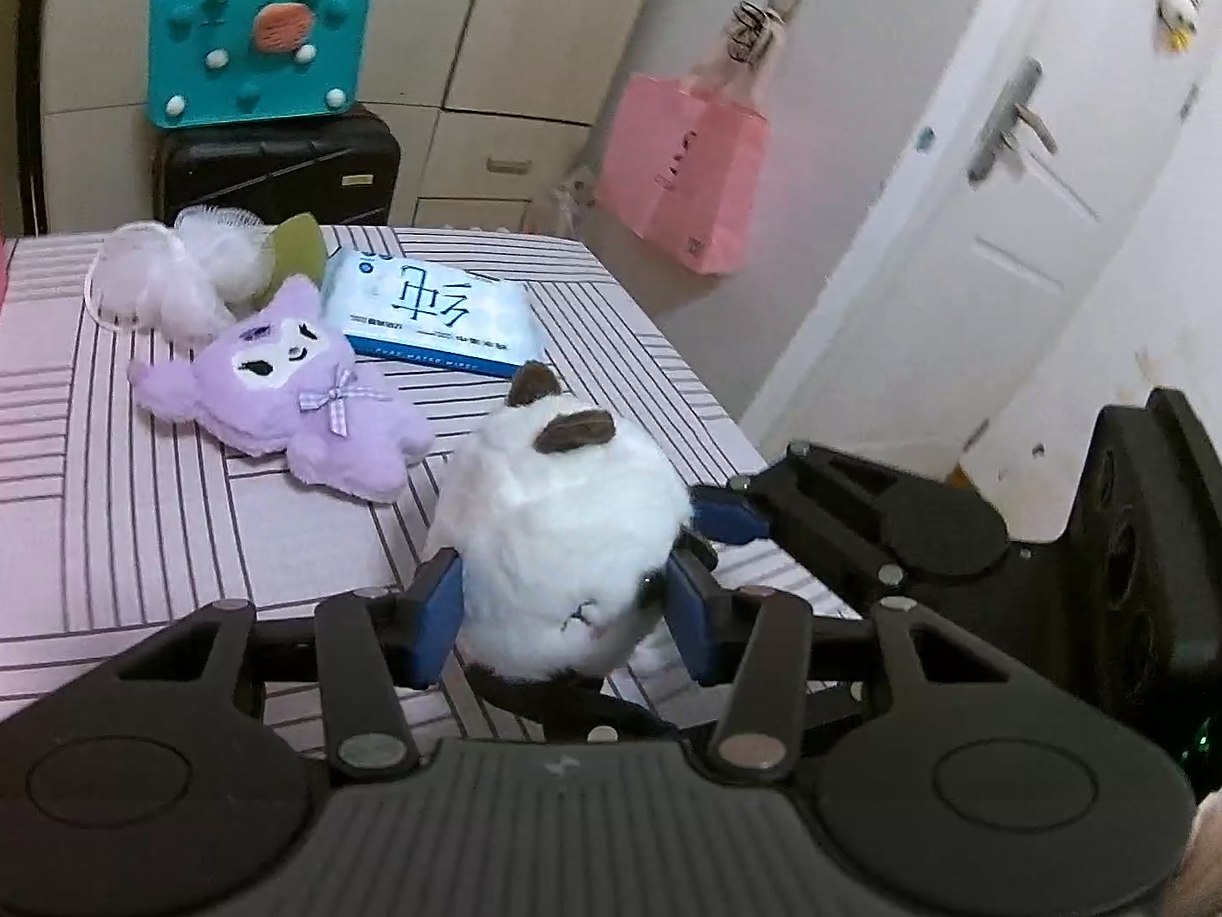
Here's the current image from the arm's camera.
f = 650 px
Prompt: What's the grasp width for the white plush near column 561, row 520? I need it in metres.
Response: 0.058 metres.

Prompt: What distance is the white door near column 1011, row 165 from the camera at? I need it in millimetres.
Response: 782 millimetres.

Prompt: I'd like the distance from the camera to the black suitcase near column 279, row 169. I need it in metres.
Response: 0.772 metres.

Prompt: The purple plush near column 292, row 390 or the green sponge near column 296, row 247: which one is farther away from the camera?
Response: The green sponge.

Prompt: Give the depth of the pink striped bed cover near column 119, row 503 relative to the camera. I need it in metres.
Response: 0.206 metres.

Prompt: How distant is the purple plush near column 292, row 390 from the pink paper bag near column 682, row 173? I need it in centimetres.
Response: 87.8 centimetres.

